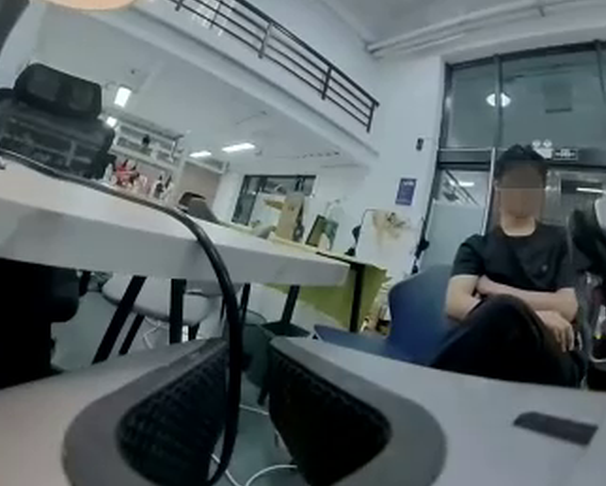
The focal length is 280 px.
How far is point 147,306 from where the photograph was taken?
76.6 centimetres

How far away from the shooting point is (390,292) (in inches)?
52.41

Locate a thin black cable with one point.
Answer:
(226, 287)

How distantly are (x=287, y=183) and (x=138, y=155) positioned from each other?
3.84 metres

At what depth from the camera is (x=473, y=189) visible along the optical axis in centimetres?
410.1

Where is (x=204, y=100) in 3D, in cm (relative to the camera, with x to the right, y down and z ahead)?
(-144.2, -214.3, 374.5)

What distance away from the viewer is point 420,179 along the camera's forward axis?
4.30 meters

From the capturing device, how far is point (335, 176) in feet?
17.71

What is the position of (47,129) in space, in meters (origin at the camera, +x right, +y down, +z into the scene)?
(-0.939, -0.406, 0.734)

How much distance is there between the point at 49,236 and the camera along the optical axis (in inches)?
2.26

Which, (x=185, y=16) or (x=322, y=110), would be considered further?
(x=322, y=110)

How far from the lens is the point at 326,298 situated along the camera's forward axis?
183.7 cm

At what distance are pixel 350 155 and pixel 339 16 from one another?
8.489 ft

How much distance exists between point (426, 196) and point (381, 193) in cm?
76.2

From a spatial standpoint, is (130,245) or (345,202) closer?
(130,245)

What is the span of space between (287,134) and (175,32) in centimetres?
247.4

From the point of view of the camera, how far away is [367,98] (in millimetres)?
4766

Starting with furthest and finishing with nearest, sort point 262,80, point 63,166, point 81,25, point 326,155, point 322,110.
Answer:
point 326,155 → point 322,110 → point 262,80 → point 81,25 → point 63,166
